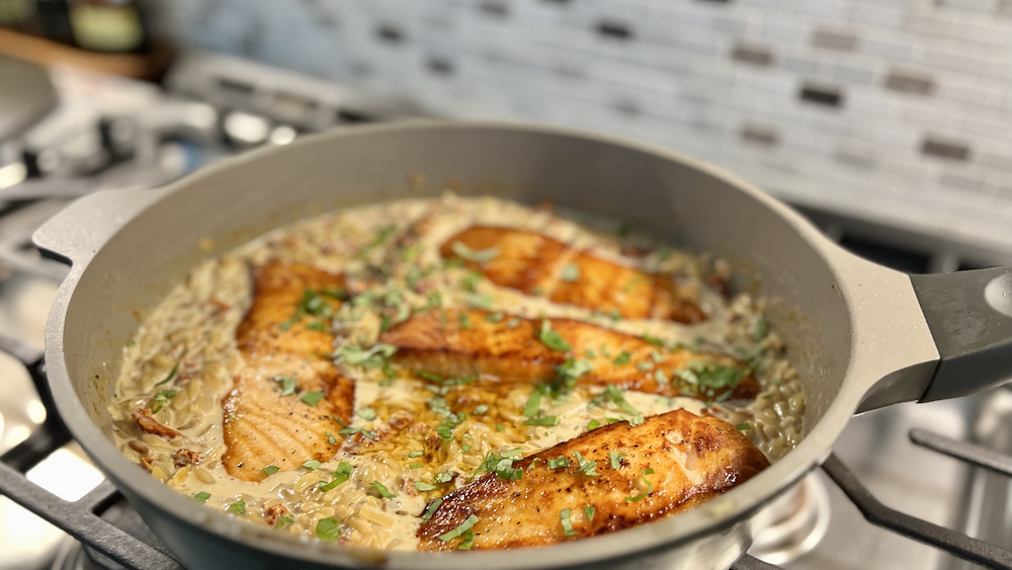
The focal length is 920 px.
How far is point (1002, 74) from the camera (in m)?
0.374
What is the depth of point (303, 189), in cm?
38.8
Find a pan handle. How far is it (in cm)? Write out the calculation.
Position in the image: (91, 224)
Edge pixels: (39, 249), (164, 188)
Apparent span = sqrt((164 - 39)^2 + (249 - 188)^2) = 139 px
True span: about 4.5 cm
Depth = focal length * true span / apparent span = 920 * 4.5 / 139 = 29.8 cm
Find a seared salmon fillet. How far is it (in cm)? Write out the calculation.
Position in the image: (540, 360)
Edge pixels: (383, 333), (756, 382)
Apparent span = sqrt((756 - 383)^2 + (382 - 333)^2) = 376 px
True span: about 13.6 cm
Depth = focal length * true span / apparent span = 920 * 13.6 / 376 = 33.3 cm
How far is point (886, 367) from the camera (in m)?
0.253
